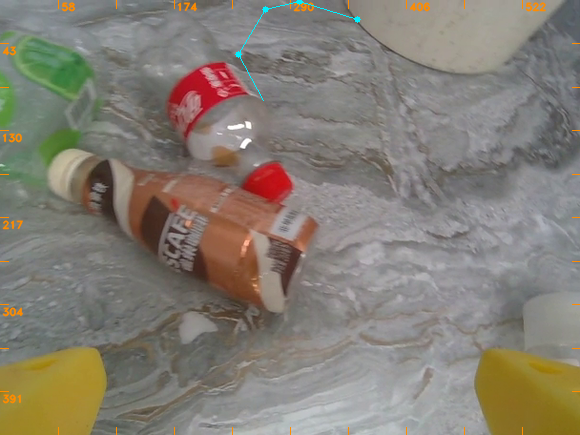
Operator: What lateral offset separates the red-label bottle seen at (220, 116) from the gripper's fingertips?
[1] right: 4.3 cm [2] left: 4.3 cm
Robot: [2] left: 4.3 cm
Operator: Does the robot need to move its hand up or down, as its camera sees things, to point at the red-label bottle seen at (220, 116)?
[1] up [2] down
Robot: [1] up
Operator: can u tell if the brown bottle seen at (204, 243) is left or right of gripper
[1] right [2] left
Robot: [2] left
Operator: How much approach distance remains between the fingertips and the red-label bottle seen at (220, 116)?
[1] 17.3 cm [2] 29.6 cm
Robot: [1] 17.3 cm
